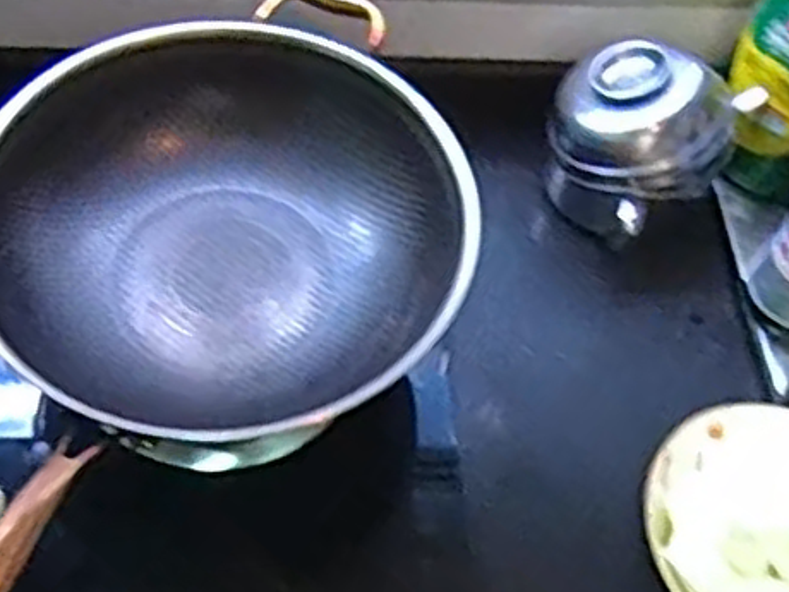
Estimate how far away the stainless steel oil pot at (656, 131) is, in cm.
83.5
